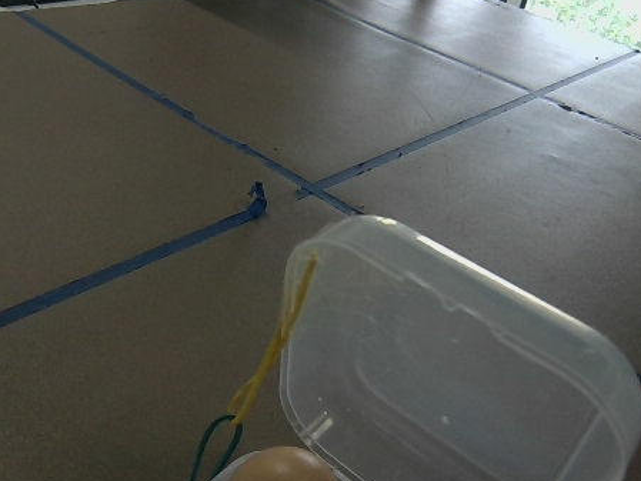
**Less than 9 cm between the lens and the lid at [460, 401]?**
Nope.

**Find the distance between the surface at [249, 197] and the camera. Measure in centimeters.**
45.7

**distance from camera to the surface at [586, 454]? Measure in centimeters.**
18.1

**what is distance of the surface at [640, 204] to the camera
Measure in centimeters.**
57.0

